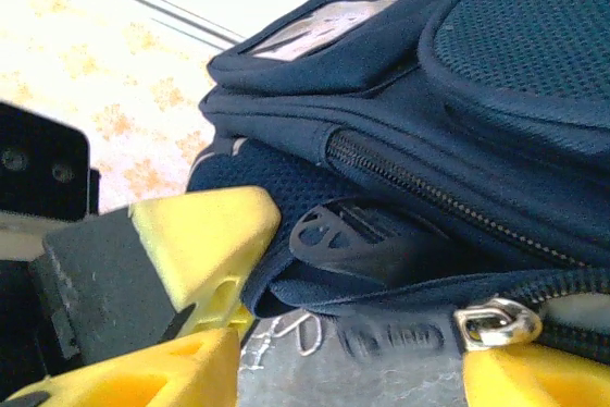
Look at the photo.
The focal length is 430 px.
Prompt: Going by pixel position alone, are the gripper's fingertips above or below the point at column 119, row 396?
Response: above

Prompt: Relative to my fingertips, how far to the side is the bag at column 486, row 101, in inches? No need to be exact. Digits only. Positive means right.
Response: 1

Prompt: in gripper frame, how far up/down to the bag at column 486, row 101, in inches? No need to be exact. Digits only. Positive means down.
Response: -2

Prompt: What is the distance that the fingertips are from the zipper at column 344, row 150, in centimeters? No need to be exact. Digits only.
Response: 5

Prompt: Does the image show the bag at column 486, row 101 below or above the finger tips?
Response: above

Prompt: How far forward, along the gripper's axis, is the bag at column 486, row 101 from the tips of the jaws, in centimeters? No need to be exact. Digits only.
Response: 2

